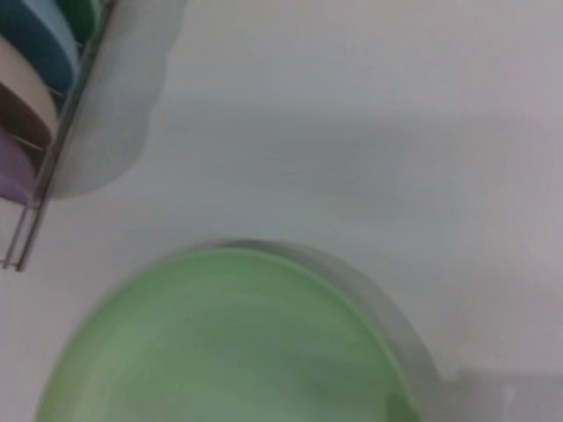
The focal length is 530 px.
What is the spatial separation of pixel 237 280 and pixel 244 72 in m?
0.119

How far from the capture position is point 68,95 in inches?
12.70

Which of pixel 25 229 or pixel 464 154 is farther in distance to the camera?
pixel 25 229

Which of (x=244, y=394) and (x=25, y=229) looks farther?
(x=25, y=229)

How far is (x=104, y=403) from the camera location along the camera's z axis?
27.4 cm

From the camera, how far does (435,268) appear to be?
235mm

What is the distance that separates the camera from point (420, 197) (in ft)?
0.803

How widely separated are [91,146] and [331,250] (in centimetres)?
16.8

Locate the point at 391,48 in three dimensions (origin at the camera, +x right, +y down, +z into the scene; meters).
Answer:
(0.052, -0.082, 0.269)

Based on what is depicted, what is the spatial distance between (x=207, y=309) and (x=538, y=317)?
149 mm

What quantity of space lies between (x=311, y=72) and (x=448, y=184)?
0.095m

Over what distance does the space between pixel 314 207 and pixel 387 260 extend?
0.147 feet

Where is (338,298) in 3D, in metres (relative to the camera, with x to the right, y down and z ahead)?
(0.022, 0.038, 0.234)

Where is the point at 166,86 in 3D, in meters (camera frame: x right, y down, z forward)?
(-0.072, -0.075, 0.317)

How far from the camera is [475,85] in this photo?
0.814 feet

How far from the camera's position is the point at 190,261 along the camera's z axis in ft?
0.871

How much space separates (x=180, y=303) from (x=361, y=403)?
101mm

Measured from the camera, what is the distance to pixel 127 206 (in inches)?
12.01

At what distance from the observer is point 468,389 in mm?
216

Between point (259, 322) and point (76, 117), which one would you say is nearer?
point (259, 322)

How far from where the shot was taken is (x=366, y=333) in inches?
9.13
